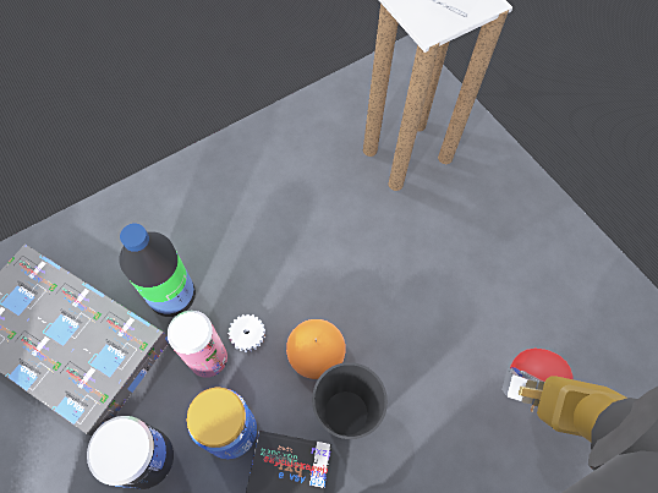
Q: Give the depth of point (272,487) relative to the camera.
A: about 70.7 centimetres
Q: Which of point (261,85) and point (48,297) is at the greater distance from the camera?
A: point (261,85)
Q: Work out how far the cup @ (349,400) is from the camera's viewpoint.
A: about 77.7 centimetres
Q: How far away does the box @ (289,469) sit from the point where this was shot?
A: about 71.6 centimetres
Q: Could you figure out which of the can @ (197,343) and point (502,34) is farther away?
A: point (502,34)
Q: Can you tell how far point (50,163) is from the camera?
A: about 174.6 centimetres
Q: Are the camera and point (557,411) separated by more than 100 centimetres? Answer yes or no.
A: no
